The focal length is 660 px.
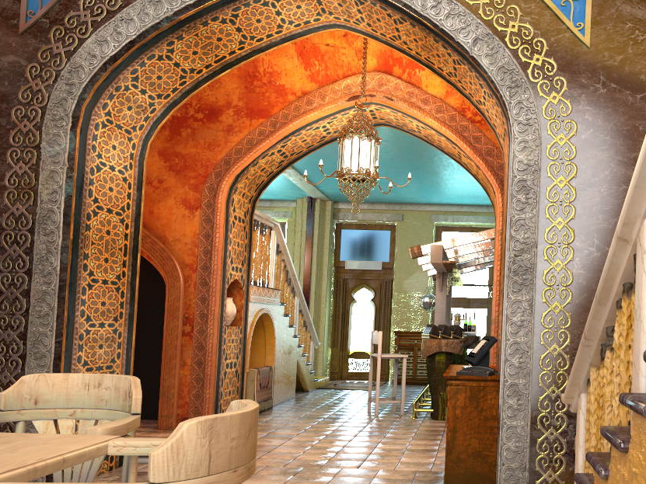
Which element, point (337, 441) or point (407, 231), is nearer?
point (337, 441)

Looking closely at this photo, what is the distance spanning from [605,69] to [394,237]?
11512mm

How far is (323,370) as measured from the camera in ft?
53.5

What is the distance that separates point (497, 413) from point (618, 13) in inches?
135

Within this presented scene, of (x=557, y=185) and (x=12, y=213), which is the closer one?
(x=557, y=185)

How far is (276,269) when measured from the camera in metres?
11.8

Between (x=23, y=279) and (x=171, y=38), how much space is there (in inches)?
92.2

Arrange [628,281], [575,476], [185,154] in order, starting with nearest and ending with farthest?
[628,281] < [575,476] < [185,154]

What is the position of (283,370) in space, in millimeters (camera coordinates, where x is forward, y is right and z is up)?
(11971, -647, -2280)

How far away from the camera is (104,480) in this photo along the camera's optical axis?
20.5 feet

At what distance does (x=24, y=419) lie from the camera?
3.36 m

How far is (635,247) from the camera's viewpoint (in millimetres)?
2716

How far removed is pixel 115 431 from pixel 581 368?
2.52 m

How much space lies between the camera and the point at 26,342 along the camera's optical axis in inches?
237

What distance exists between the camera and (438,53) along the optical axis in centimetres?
606

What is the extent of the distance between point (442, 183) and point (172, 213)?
6417 mm

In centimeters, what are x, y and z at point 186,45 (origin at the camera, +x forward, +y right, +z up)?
(648, -119, 172)

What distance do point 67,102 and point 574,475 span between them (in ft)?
16.3

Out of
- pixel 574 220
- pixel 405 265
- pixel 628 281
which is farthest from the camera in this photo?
pixel 405 265

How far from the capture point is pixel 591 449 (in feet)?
11.5

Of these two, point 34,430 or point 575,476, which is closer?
point 575,476

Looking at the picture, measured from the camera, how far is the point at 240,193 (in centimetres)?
970

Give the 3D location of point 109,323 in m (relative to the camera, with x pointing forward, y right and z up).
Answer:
(6.62, -1.90, -0.77)
